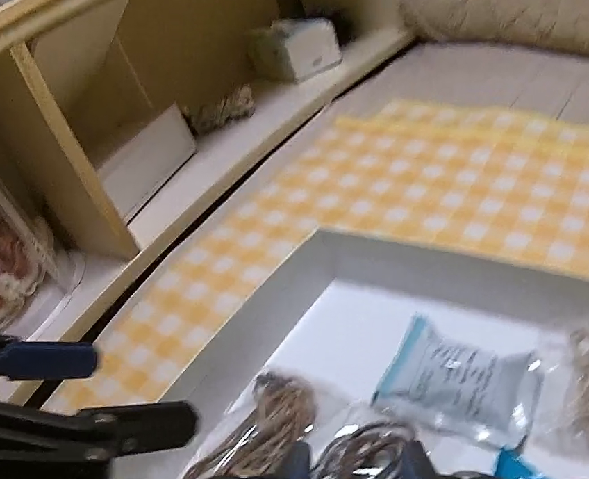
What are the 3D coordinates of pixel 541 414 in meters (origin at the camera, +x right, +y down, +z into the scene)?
(0.145, 0.101, 0.267)

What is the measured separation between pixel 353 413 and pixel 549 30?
0.684 m

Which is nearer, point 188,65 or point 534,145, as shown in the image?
point 534,145

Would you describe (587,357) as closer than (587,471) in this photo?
No

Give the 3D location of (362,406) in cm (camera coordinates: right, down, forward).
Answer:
(4.2, 10.5, 31.2)

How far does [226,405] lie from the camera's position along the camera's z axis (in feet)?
1.114

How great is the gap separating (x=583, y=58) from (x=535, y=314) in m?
0.558

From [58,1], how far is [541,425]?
20.10 inches

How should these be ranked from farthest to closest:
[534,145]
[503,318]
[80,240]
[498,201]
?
[80,240]
[534,145]
[498,201]
[503,318]

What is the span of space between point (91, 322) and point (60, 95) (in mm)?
300

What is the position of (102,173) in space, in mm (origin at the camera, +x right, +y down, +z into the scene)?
(-217, -79, 555)

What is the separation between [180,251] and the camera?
0.535 m

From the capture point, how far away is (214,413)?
0.332 meters

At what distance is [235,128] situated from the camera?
0.709 metres

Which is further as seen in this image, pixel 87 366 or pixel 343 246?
pixel 343 246

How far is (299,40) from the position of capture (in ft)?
2.516

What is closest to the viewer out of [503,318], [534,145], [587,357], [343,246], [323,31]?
[587,357]

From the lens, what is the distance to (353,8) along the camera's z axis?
3.062ft

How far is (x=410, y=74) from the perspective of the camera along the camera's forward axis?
0.762 meters

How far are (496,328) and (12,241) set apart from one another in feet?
1.476

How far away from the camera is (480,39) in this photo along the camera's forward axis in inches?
31.16

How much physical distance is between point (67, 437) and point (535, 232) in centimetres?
38.7

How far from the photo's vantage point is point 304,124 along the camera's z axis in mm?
684
